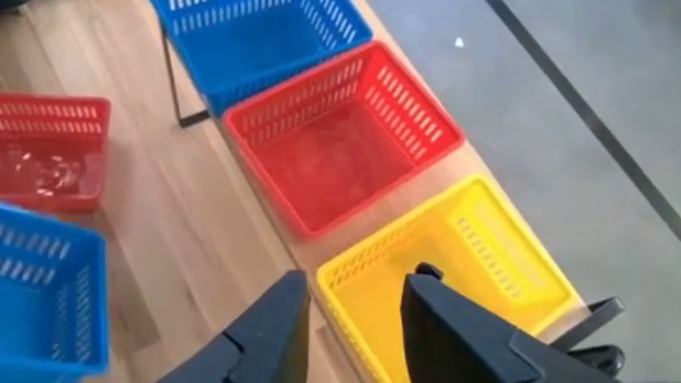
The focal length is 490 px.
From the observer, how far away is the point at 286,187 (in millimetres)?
395

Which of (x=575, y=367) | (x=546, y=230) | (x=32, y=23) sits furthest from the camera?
(x=546, y=230)

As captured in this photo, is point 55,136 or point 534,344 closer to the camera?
point 534,344

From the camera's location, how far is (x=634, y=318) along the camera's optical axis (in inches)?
62.20

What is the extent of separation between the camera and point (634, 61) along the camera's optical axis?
6.831 ft

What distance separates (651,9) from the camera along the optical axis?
2242 millimetres

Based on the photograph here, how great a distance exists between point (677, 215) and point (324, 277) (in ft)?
6.234

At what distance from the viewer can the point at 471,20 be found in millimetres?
1977

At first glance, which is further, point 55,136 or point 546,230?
point 546,230

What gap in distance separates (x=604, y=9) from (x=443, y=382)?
8.188 ft

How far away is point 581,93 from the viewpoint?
76.24 inches

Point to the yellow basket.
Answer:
(447, 272)

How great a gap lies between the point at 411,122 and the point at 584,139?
64.92 inches

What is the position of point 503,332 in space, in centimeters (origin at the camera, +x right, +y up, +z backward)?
(2.5, -2.2, -7.6)

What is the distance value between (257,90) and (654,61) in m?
2.239

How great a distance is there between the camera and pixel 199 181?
0.533 m

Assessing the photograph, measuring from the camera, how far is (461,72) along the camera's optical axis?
185.1 centimetres

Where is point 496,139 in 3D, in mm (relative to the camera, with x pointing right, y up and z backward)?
(537, 181, -1754)
